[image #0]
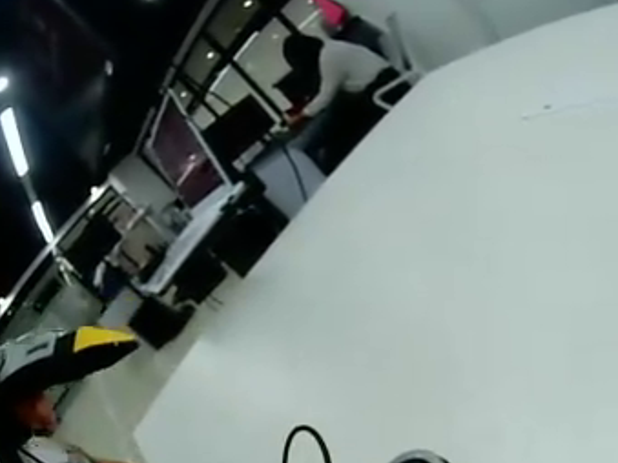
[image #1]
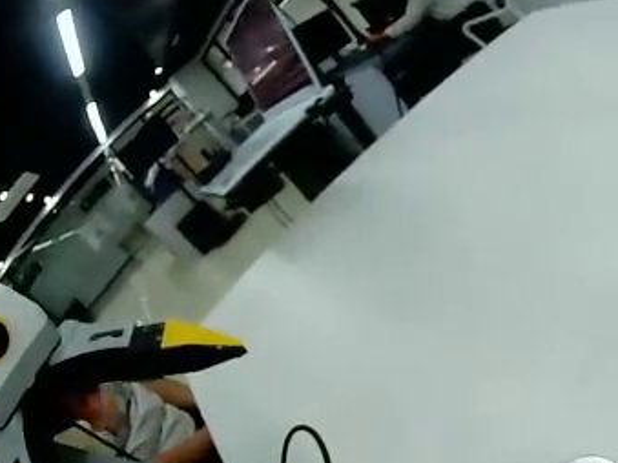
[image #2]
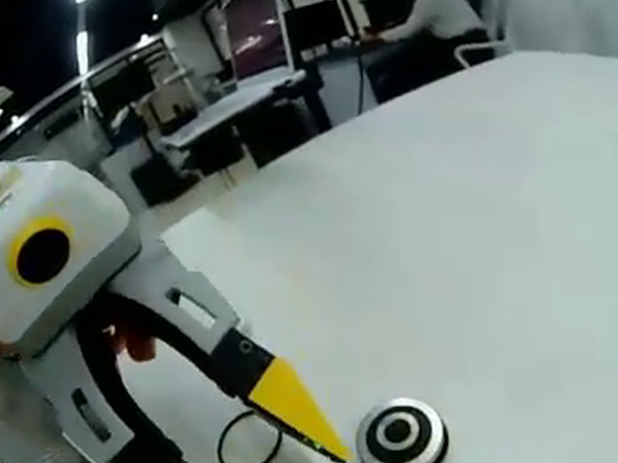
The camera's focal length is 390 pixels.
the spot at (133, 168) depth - 11.5 ft.
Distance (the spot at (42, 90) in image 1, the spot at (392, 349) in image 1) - 14.1 ft.
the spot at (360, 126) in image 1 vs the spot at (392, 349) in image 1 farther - The spot at (360, 126) in image 1.
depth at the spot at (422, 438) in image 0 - 0.6 ft.
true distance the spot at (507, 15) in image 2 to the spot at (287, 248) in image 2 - 6.9 ft.
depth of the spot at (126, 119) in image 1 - 16.5 ft.
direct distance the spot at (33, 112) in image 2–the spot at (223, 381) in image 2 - 19.8 ft.
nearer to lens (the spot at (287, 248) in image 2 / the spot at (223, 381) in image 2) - The spot at (223, 381) in image 2.
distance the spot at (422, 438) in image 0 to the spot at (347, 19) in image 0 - 8.4 ft.
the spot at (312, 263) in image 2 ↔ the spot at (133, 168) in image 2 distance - 12.1 ft.
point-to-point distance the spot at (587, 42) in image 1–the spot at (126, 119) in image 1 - 18.6 ft.
